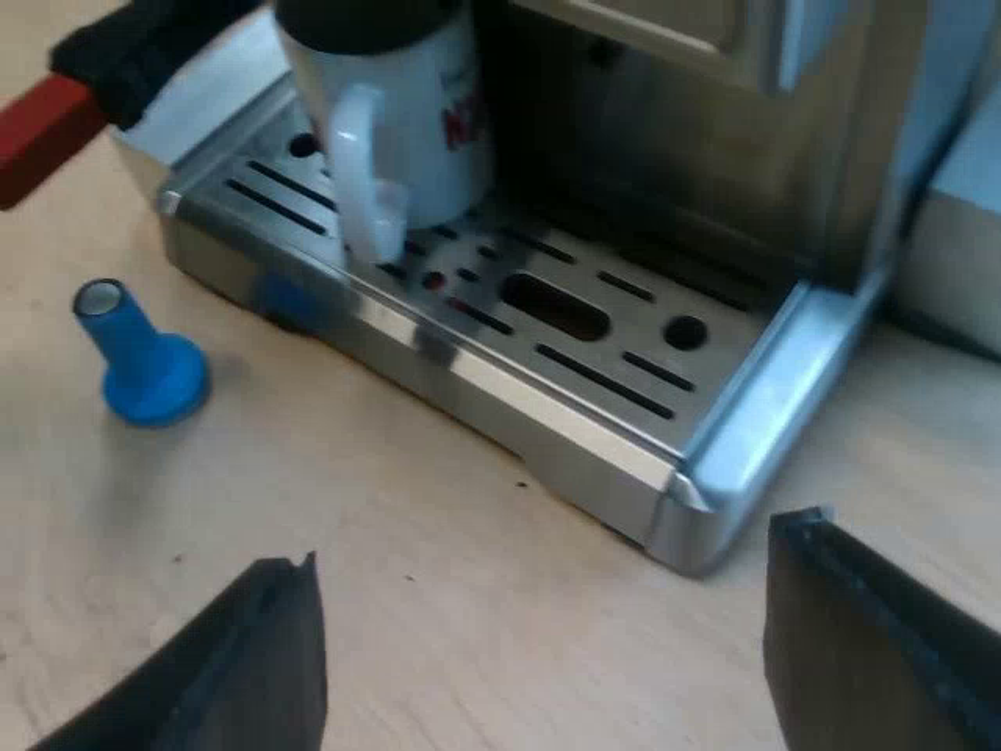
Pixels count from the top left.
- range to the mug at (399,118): 0.392 m
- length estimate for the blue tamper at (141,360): 0.072 m
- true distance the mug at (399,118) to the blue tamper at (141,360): 0.166 m
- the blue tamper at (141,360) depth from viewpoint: 0.442 m
